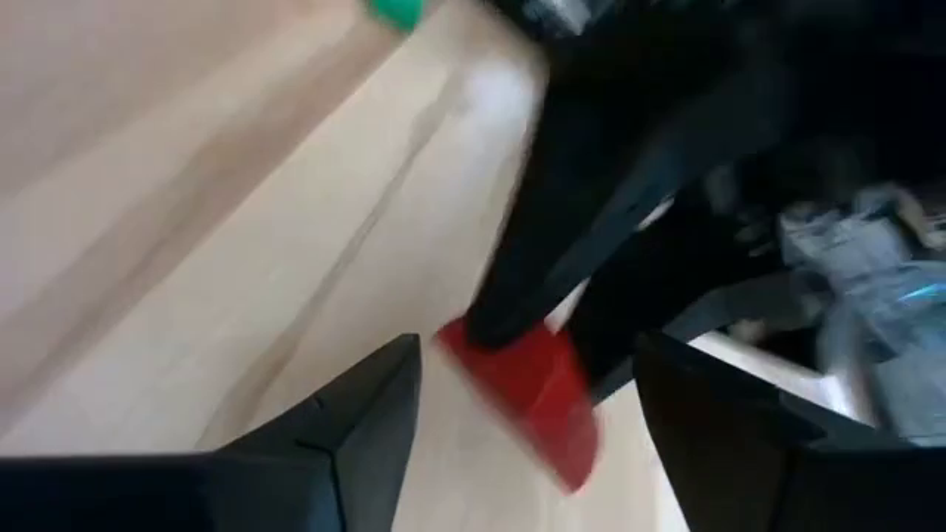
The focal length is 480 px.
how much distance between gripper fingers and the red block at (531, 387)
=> 0.5 in
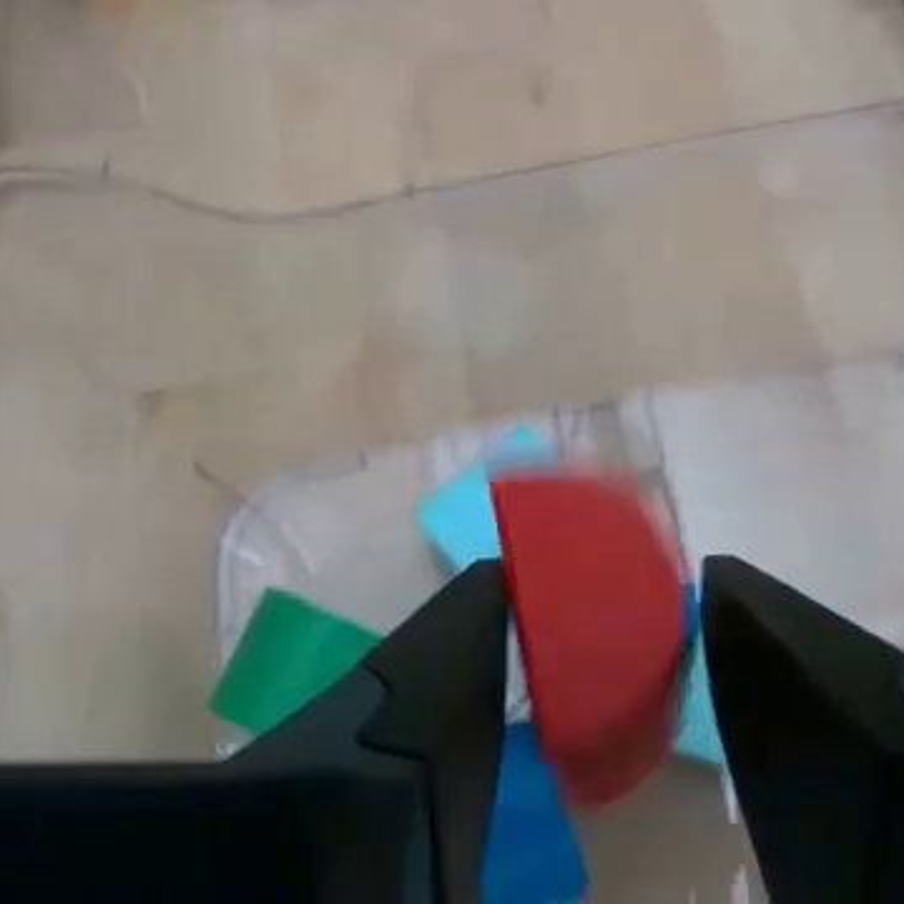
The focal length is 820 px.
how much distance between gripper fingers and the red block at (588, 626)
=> 0.5 in
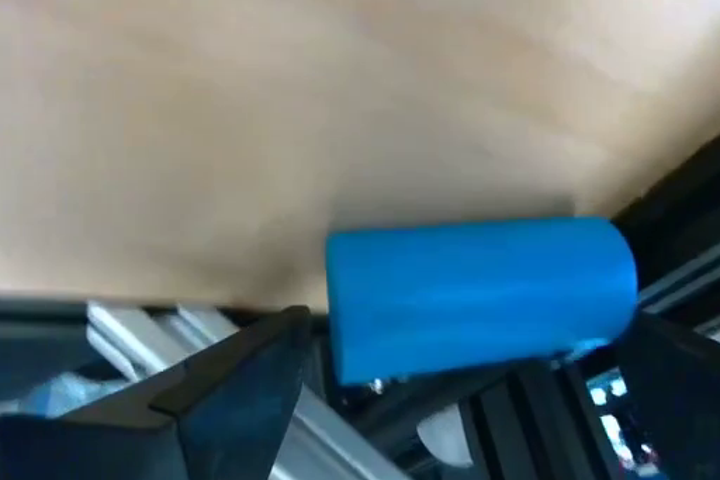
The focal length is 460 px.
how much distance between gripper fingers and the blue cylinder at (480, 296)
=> 0.8 in
